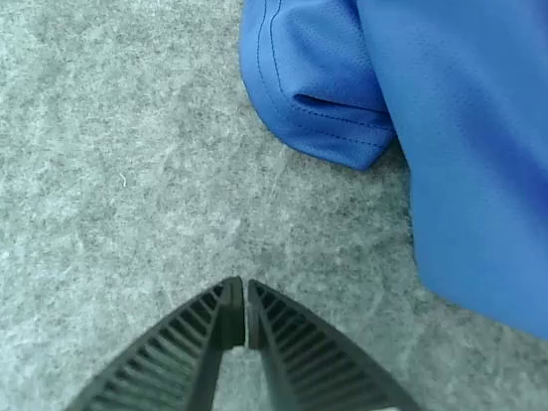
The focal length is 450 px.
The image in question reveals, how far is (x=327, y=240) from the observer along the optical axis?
16.6 cm

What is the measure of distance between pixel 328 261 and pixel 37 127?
12.3 cm

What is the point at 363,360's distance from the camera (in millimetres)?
94

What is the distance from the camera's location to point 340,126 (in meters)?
0.157

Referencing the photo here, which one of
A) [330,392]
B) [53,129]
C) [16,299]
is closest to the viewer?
[330,392]

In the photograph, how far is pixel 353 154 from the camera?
16.5 centimetres

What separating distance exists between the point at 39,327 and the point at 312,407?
11.0cm

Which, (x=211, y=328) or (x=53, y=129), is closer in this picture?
(x=211, y=328)

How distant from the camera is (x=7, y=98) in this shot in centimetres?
17.8

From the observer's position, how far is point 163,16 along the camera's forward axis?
195 millimetres

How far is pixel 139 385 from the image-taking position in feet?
0.286

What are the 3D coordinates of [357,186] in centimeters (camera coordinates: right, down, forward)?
(3.2, -0.7, 17.4)

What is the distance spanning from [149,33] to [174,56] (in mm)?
16

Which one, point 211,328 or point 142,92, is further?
point 142,92

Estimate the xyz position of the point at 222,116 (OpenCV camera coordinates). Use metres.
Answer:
(-0.021, -0.036, 0.181)

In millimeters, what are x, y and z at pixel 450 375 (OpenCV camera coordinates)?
(60, 58, 152)

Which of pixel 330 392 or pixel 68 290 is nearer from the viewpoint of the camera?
pixel 330 392

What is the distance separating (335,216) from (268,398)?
0.068 metres

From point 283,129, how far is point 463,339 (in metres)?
0.097

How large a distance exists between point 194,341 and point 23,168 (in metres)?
0.111

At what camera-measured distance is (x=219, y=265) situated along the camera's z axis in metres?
0.161

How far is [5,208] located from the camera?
16.4cm

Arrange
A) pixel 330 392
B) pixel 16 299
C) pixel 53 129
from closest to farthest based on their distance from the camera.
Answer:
pixel 330 392 → pixel 16 299 → pixel 53 129
